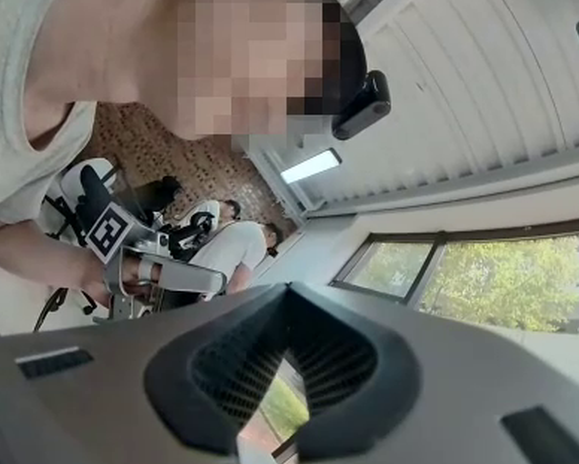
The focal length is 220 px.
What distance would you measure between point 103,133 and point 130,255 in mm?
3357

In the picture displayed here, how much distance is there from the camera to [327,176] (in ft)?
10.220

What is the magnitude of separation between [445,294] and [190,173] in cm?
322.9

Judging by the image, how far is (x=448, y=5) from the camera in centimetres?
79.4

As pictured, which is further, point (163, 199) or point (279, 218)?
point (279, 218)

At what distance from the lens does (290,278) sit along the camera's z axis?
2596 millimetres

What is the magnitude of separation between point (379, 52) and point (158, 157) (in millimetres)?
2972

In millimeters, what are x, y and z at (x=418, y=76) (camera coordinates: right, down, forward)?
(1034, -1143, 1332)

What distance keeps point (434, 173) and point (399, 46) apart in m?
1.181

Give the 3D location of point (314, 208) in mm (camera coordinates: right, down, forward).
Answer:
(408, -384, 3705)

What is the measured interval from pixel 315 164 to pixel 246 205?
149.8 centimetres

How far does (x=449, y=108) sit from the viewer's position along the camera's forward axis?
1.342 meters

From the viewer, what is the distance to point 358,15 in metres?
1.226

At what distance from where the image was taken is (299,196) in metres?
3.688

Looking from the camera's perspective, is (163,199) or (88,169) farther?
(163,199)

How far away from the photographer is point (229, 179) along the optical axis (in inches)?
129.20

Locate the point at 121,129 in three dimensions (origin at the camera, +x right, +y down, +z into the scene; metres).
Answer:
(-2.358, -1.302, 2.443)

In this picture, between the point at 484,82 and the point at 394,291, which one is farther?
the point at 394,291

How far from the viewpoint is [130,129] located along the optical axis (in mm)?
2508

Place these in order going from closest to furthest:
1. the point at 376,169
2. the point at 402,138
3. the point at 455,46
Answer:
1. the point at 455,46
2. the point at 402,138
3. the point at 376,169

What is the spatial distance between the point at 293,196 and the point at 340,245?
148.0 cm

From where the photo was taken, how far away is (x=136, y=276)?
27.4 cm

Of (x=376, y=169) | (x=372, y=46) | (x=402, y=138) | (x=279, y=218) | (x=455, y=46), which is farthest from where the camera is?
(x=279, y=218)
